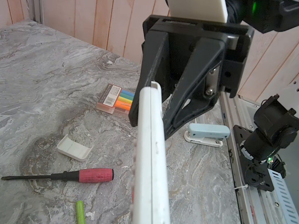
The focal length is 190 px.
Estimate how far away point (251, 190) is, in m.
0.42
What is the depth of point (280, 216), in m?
0.40
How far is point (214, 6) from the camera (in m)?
0.15
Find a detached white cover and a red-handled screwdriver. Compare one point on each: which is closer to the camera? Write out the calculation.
Detached white cover: at (74, 147), depth: about 35.2 cm
Red-handled screwdriver: at (67, 176), depth: about 30.4 cm
Comparison: 30.4 < 35.2
Closer: red-handled screwdriver
